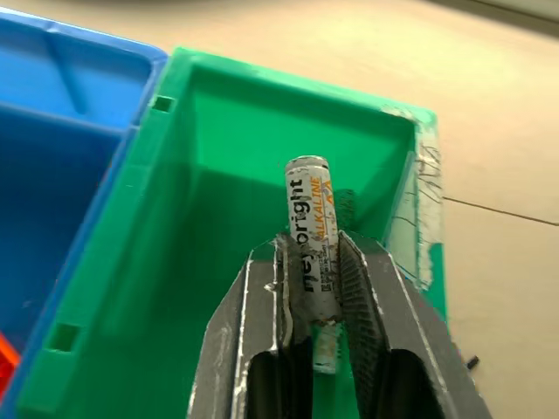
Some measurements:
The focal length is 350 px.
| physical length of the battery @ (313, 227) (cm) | 4.6 |
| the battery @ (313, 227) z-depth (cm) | 9.4 |
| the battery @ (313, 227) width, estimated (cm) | 1.1 |
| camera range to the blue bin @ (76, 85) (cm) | 17.6 |
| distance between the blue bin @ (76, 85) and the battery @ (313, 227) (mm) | 156 |
